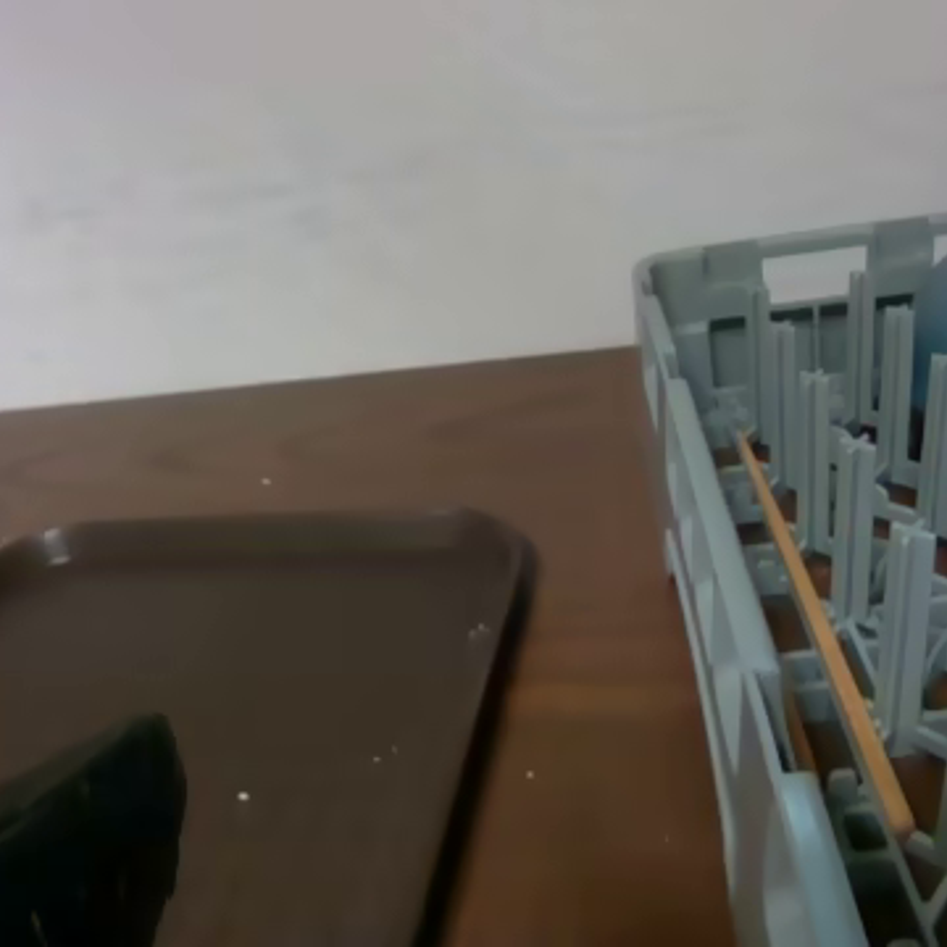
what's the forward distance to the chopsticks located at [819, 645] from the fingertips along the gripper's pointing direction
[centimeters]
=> 18.0
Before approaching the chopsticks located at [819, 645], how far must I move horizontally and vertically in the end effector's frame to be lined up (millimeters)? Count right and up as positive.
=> (82, -112)
